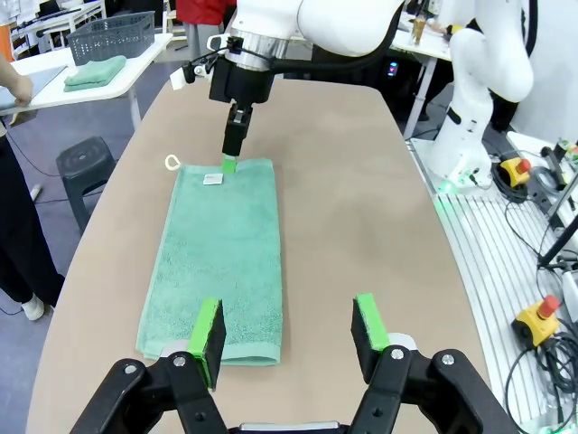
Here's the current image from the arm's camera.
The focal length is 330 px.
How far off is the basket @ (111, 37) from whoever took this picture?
roughly 0.915 m

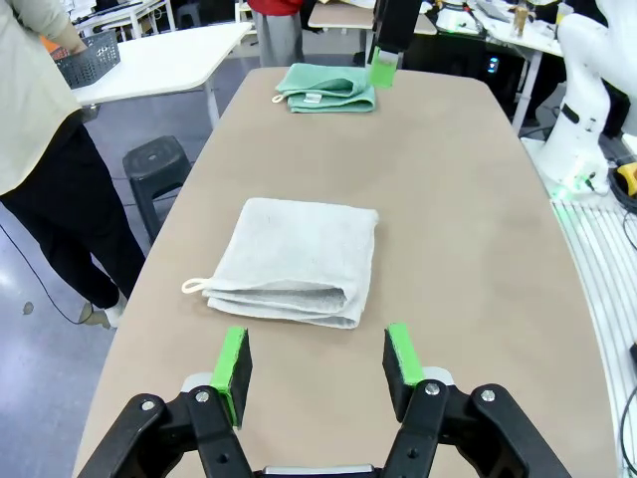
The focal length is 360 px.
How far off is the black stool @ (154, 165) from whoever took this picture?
roughly 1.368 m

